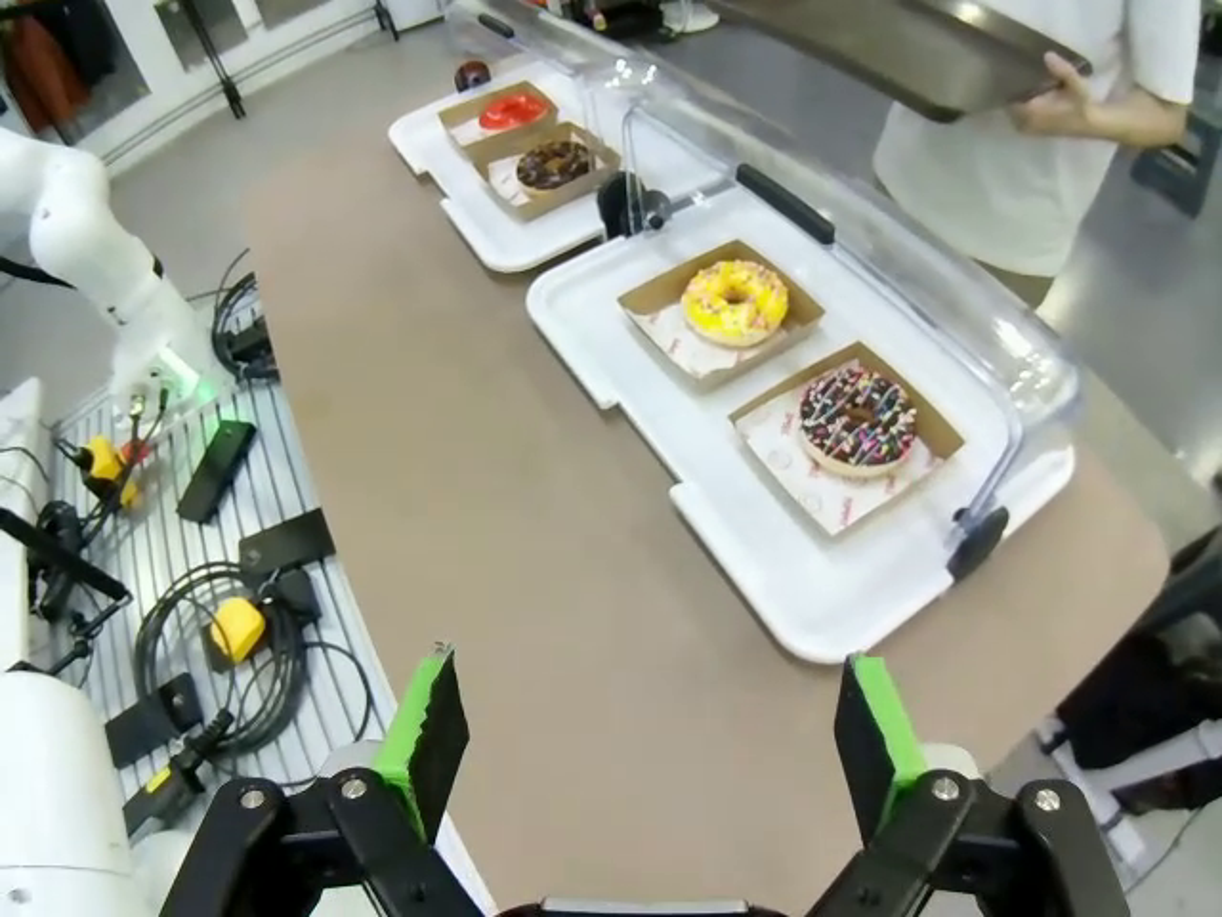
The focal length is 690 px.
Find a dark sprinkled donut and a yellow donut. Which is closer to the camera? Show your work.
Dark sprinkled donut: at (554, 163), depth ≈ 76.2 cm
Yellow donut: at (736, 300), depth ≈ 62.2 cm
Depths: 62.2 < 76.2
Closer to the camera: yellow donut
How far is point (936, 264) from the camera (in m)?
0.38
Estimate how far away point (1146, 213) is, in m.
1.87
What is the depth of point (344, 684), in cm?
64.8
